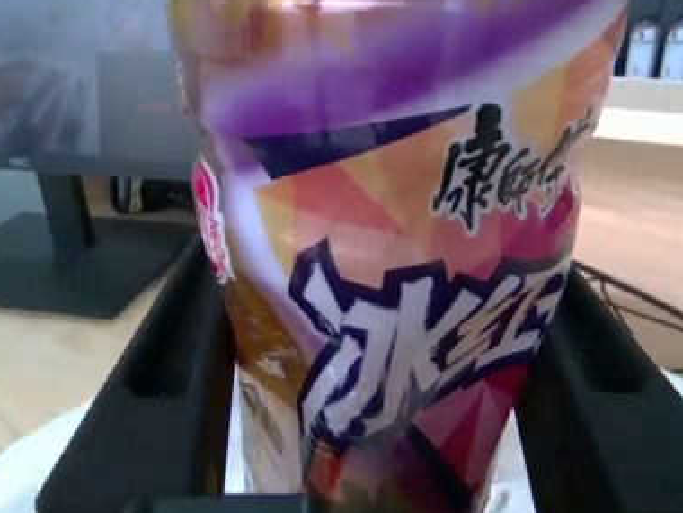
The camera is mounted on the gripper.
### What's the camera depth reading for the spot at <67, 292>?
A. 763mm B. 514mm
B

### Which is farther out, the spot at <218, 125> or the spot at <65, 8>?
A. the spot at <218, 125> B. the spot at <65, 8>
B

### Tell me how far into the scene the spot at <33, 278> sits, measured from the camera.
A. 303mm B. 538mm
B

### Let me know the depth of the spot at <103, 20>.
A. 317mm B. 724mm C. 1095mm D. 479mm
D

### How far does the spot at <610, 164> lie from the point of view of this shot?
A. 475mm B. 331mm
A

